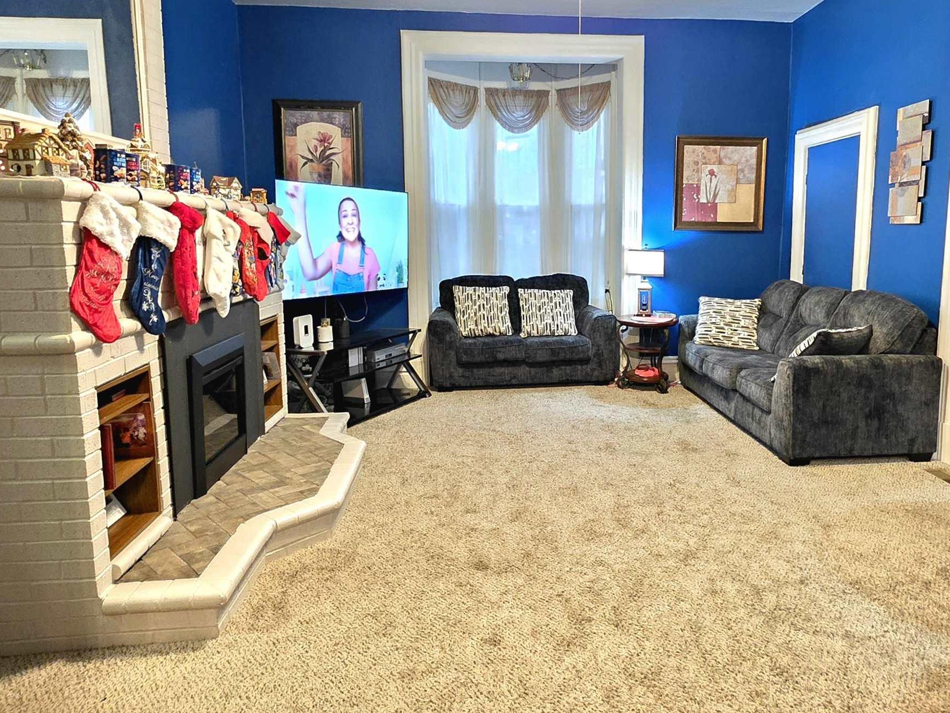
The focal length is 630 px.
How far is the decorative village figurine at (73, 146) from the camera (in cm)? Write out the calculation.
Edges: (66, 113), (89, 180)
Physical span ≈ 24.2 cm
Apparent span = √((89 - 66)² + (180 - 113)²) = 71 px
Distance = focal length × physical span / apparent span = 630 × 24.2 / 71 = 214.7 cm
